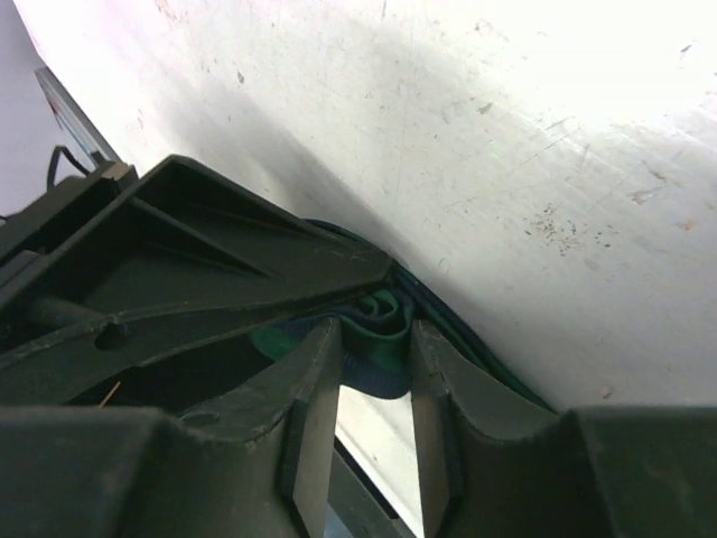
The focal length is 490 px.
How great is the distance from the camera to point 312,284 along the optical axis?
0.478 ft

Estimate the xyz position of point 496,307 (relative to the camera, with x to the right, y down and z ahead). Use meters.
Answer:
(0.037, 0.010, 0.129)

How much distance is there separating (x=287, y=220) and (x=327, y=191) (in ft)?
0.08

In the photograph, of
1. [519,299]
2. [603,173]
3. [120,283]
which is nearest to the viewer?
[603,173]

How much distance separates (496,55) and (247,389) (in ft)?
0.26

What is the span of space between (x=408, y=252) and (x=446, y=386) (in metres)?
0.07

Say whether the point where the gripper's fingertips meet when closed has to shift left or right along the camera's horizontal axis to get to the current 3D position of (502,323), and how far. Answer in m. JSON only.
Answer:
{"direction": "right", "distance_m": 0.034}

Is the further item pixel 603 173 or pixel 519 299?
pixel 519 299

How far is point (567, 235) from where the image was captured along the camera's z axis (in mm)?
100

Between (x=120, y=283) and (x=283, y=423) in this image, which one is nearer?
(x=283, y=423)

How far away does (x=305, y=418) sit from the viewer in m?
0.08

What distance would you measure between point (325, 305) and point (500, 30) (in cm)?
8.8

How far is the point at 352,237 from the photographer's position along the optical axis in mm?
172

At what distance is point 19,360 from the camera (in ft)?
0.36

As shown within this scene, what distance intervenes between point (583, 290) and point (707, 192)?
3.4 centimetres

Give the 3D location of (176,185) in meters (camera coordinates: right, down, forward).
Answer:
(-0.059, -0.027, 0.162)

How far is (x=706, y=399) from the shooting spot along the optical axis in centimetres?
9.1

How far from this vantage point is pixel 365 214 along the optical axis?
16.2 cm

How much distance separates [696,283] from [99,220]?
0.14 meters

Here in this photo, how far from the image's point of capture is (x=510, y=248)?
0.12 meters

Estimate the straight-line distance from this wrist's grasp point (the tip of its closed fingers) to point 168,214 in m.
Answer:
0.08

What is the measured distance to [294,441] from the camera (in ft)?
0.23

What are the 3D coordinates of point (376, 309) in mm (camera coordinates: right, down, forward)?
(6, 13, 151)

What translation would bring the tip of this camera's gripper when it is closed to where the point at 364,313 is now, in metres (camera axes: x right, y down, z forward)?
(-0.003, -0.004, 0.003)

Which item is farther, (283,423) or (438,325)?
(438,325)

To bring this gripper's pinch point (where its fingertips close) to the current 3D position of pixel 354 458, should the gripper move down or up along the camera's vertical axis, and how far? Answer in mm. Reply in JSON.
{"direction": "down", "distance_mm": 105}

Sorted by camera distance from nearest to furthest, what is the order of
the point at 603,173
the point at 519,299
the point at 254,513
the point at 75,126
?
the point at 254,513 → the point at 603,173 → the point at 519,299 → the point at 75,126
